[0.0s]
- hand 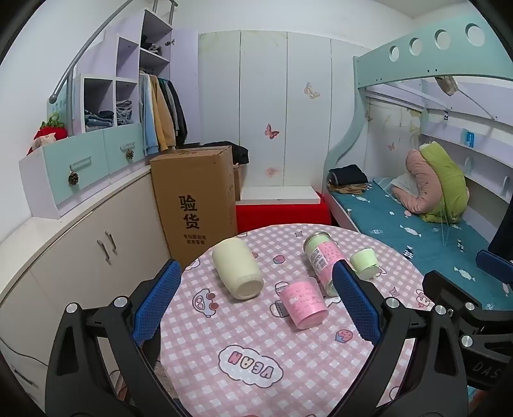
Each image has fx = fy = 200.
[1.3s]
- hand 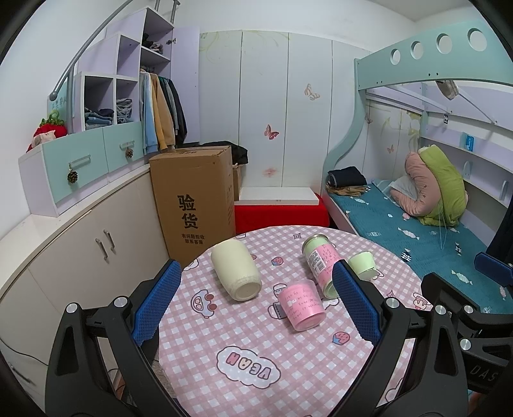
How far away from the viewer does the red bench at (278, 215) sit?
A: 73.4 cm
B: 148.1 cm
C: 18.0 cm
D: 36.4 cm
B
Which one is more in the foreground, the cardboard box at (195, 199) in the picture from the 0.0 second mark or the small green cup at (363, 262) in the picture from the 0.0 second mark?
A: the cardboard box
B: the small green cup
B
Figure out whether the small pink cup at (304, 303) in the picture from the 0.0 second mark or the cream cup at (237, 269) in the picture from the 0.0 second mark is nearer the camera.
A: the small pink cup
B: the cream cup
A
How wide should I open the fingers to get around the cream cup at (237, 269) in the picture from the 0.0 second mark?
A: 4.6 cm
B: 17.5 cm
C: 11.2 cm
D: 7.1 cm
D
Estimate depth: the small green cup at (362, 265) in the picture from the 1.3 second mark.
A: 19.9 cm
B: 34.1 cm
B
